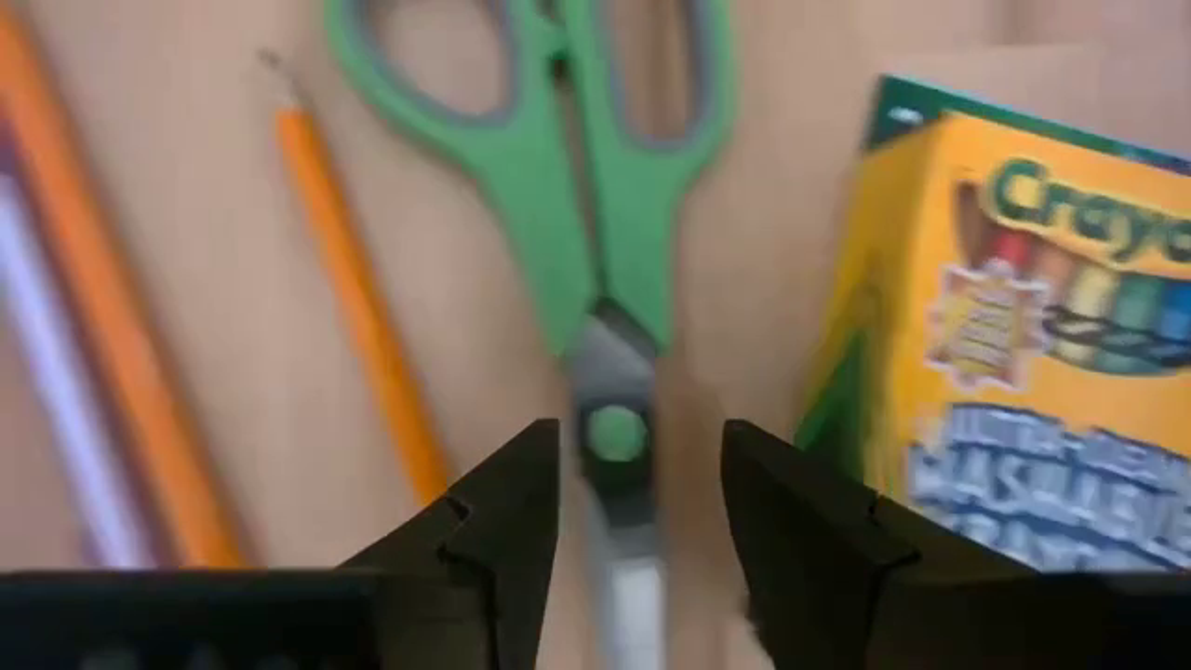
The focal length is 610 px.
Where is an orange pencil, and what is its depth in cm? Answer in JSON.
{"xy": [168, 453], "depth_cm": 11.1}
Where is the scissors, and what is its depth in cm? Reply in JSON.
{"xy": [598, 278], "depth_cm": 11.5}
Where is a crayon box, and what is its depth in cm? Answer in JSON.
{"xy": [998, 408], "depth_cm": 9.9}
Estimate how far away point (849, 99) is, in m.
0.121
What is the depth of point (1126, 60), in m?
0.125
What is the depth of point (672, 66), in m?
0.119
